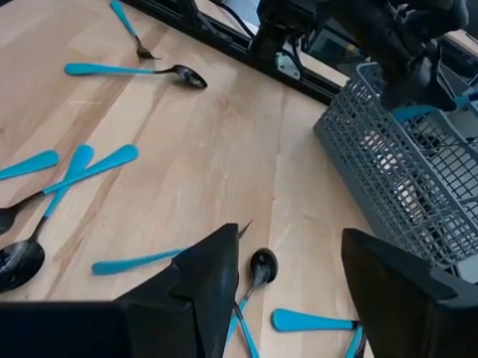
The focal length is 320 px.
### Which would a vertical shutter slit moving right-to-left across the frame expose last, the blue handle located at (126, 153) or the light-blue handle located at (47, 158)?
the light-blue handle

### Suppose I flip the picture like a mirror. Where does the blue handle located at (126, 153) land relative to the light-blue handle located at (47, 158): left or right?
left

